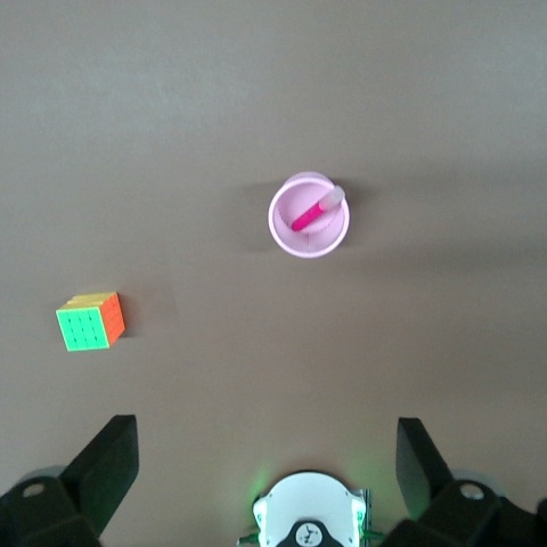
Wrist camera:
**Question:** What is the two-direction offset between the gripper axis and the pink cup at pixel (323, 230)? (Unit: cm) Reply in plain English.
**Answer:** The sideways and vertical offset from the gripper's axis to the pink cup at pixel (323, 230) is 4.6cm right and 8.8cm up.

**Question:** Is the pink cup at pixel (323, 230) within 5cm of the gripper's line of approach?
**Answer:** No.

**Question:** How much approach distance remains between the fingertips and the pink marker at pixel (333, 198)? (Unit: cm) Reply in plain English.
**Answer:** The axial distance from the jaws to the pink marker at pixel (333, 198) is 32.9cm.

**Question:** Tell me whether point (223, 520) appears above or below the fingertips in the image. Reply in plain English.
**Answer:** Point (223, 520) appears below the fingertips in the image.

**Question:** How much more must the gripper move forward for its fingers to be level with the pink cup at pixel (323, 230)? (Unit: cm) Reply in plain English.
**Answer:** Along the tool axis, the pink cup at pixel (323, 230) sits beyond the tool tip by 42.0cm.

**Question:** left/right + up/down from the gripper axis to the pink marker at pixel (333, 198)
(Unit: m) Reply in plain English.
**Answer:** The sideways and vertical offset from the gripper's axis to the pink marker at pixel (333, 198) is 0.051m right and 0.120m up.

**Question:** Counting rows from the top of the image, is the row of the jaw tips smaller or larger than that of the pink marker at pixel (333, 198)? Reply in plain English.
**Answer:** The row number is larger for the jaw tips.

